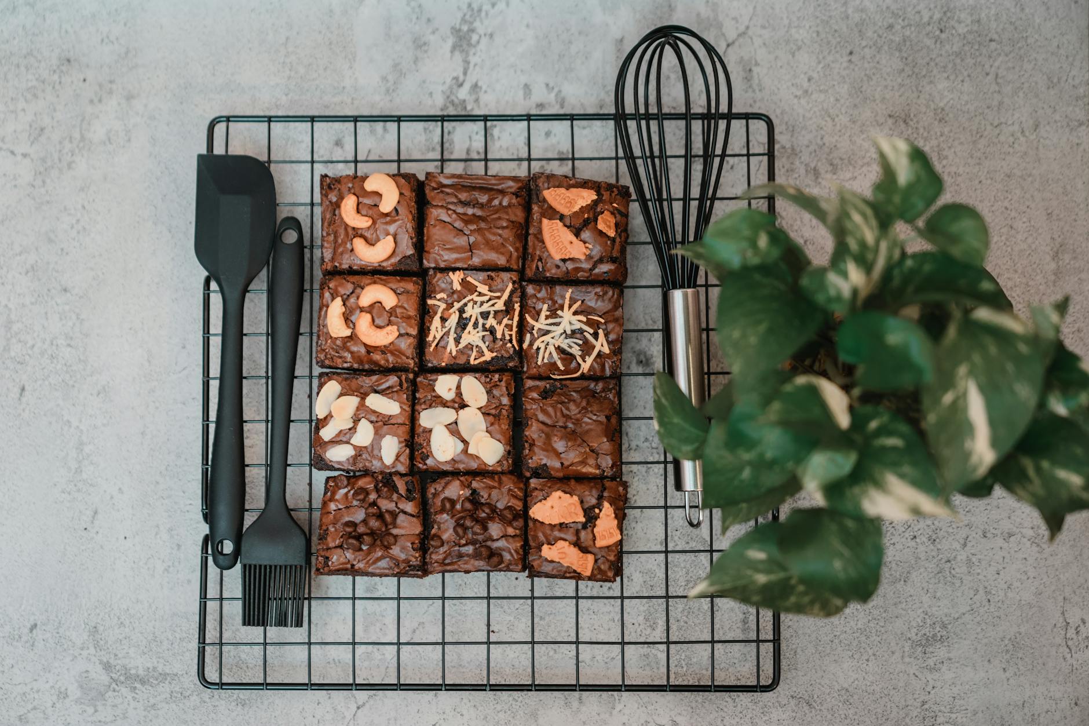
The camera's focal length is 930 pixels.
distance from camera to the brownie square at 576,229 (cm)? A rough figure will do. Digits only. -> 47
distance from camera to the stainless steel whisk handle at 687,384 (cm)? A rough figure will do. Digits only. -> 45
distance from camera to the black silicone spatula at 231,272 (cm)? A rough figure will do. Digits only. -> 48
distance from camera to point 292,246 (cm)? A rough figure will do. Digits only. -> 49
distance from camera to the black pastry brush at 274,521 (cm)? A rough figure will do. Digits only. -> 48
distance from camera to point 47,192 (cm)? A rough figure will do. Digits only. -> 51
